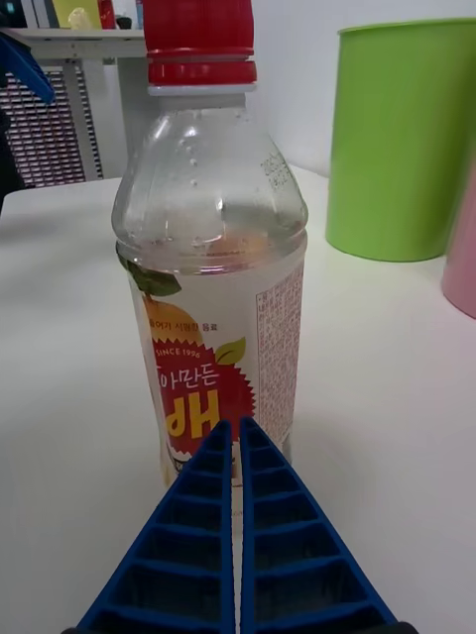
Query: If you measured straight from point <362, 425> to point <429, 597> with a ruler, what would you get? Tell me briefly.
Result: Straight line: 9.5 centimetres.
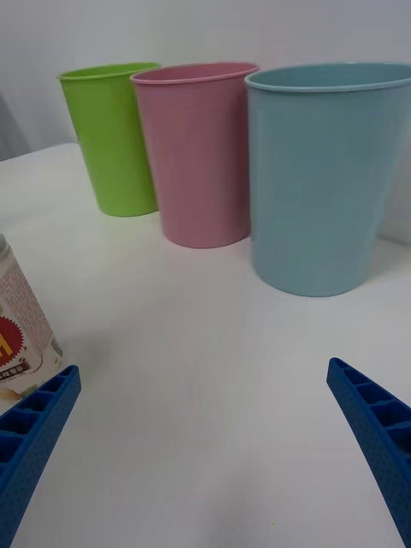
Query: If you measured straight from point <367, 198> to point <373, 19> with a ruler, what would you get? Tell me briefly.
Result: Straight line: 23.3 centimetres.
